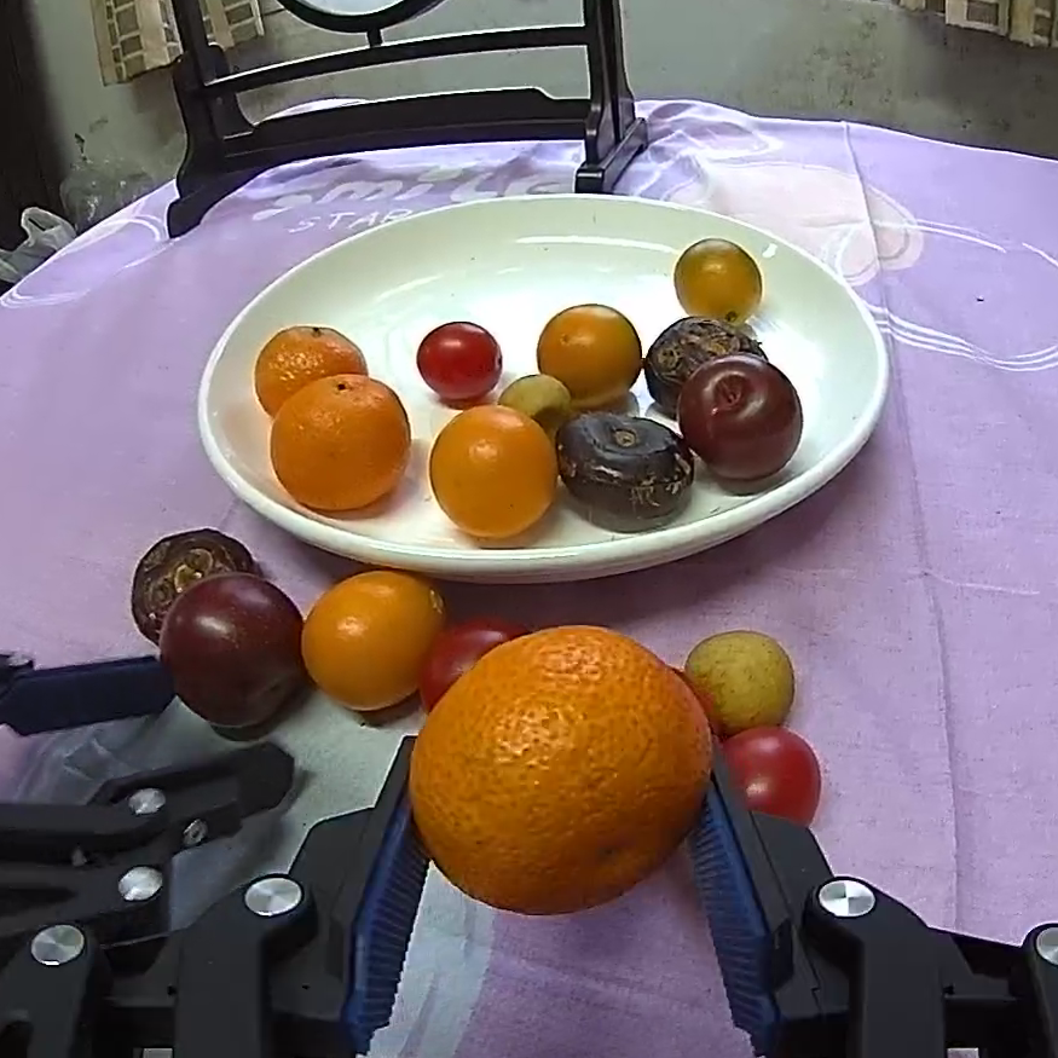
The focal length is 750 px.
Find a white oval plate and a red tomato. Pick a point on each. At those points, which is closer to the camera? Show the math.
White oval plate: pixel (501, 266), depth ≈ 34.0 cm
Red tomato: pixel (461, 364), depth ≈ 25.6 cm
Compare the depths: 25.6 < 34.0
Answer: red tomato
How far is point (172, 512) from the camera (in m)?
0.255
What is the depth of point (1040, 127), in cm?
76.2
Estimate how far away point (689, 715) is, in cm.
10.4
